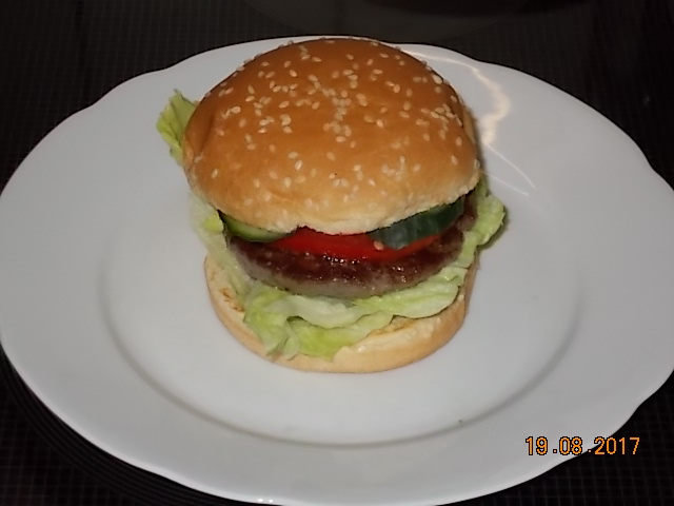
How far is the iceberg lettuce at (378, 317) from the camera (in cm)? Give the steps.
Opposite edges: (157, 127), (502, 226)
Physical size ≈ 13.3 cm
Size in the image = √((502 - 157)² + (226 - 127)²) = 359 px
Focal length ≈ 1930 px
Depth = focal length × physical size / size in the image = 1930 × 13.3 / 359 = 71.5 cm
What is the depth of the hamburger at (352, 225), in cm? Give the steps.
Opposite edges: (193, 203), (503, 205)
Physical size ≈ 11.3 cm
Size in the image = √((503 - 193)² + (205 - 203)²) = 310 px
Depth = focal length × physical size / size in the image = 1930 × 11.3 / 310 = 70.4 cm
